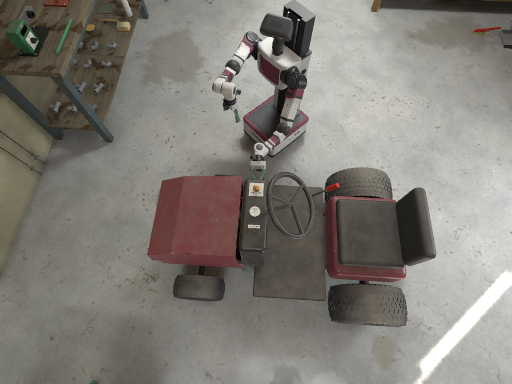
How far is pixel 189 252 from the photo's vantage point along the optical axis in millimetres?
1523

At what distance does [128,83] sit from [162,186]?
1.665 m

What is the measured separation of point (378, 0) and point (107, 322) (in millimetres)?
3907

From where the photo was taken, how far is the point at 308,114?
274.9 cm

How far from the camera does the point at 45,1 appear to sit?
2.046 metres

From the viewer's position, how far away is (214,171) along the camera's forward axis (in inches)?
99.17

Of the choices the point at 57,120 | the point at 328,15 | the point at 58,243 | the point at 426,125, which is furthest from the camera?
the point at 328,15

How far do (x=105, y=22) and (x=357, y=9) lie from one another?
264.8 cm

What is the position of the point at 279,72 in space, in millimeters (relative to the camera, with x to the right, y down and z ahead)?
(142, -725, 1806)

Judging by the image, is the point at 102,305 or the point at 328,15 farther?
the point at 328,15

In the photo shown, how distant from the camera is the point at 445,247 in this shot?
2.274 m

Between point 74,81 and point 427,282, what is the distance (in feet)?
10.911

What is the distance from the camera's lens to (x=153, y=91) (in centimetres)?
284.7

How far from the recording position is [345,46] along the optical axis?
3.083 metres

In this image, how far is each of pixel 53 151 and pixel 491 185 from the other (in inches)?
146.91

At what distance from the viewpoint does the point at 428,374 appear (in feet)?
6.397

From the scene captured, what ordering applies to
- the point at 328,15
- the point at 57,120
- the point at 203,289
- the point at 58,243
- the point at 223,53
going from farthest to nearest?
the point at 328,15 → the point at 223,53 → the point at 57,120 → the point at 58,243 → the point at 203,289

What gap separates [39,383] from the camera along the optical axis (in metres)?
1.923

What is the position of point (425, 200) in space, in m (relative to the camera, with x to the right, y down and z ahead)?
(0.868, 0.044, 1.525)

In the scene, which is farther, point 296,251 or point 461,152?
point 461,152

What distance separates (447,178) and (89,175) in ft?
9.859

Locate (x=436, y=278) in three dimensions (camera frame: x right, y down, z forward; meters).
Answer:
(1.324, 0.635, 2.186)

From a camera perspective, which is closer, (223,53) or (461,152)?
(461,152)
